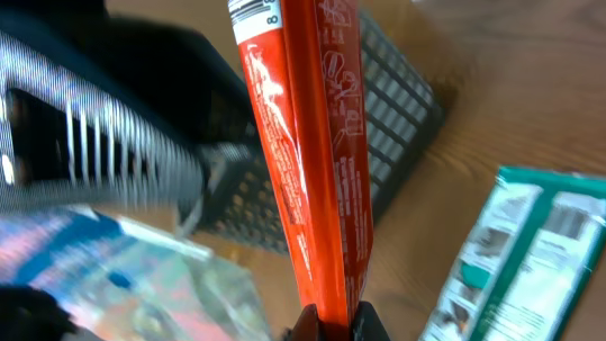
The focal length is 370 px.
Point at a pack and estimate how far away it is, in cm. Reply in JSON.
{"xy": [517, 280], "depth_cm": 37.1}
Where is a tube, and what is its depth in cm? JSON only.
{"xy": [314, 146], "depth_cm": 7.7}
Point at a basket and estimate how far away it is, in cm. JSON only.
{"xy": [405, 96], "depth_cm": 54.1}
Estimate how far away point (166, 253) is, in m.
0.93
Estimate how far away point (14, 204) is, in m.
0.12
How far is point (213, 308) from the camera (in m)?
1.02
